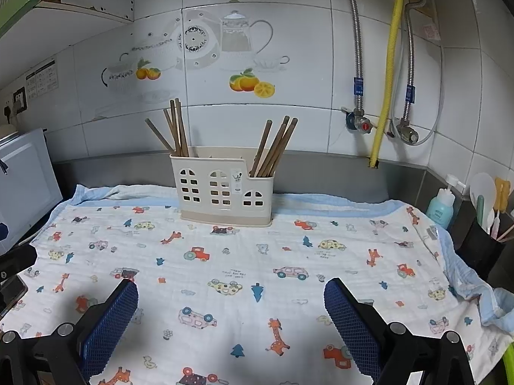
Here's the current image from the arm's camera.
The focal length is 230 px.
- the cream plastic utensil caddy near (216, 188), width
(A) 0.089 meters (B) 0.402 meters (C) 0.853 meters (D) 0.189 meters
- D
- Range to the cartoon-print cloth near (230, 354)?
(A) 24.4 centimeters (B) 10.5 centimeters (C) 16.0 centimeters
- A
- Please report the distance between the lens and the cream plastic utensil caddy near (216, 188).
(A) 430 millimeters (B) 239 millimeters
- A
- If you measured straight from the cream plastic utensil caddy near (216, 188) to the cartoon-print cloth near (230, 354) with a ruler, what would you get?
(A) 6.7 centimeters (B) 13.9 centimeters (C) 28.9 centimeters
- C
